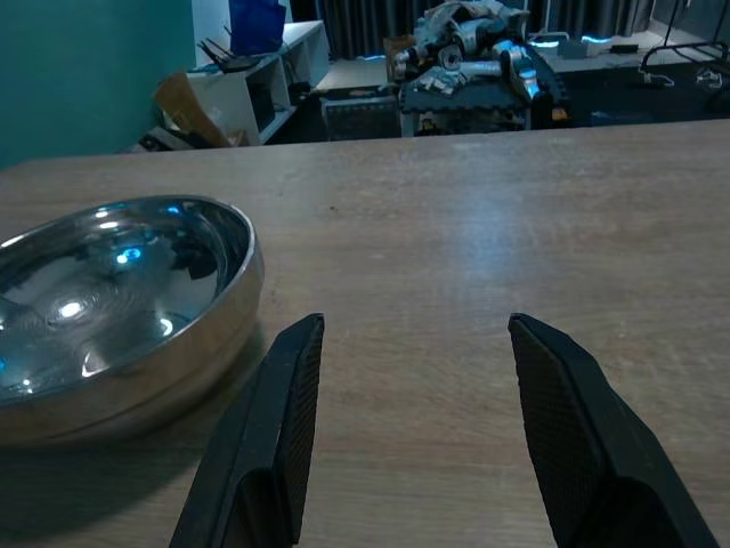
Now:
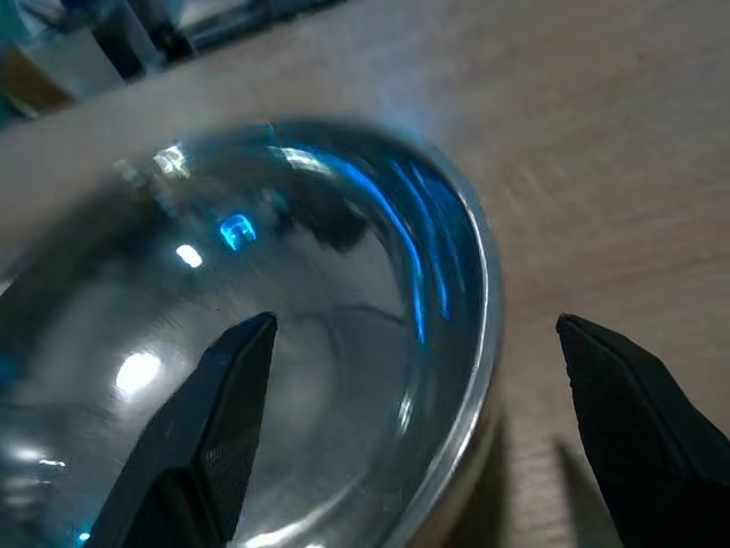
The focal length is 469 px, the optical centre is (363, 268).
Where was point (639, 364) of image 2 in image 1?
on the gripper
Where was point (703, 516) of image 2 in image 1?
on the gripper
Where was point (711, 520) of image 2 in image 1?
on the gripper
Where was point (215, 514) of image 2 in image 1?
on the gripper
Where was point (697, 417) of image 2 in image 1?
on the gripper
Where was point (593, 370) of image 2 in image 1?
on the gripper
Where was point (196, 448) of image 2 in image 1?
on the gripper
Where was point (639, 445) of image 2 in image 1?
on the gripper
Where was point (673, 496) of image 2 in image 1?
on the gripper
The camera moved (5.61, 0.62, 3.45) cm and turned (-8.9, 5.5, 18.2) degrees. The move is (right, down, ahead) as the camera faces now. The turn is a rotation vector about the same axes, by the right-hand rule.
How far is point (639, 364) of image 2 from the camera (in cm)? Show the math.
In image 1: it moves with the camera, so can't triangulate
Depth by eye ≈ 10.6 cm
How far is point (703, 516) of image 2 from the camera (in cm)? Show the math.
In image 1: it moves with the camera, so can't triangulate
Depth by eye ≈ 6.2 cm
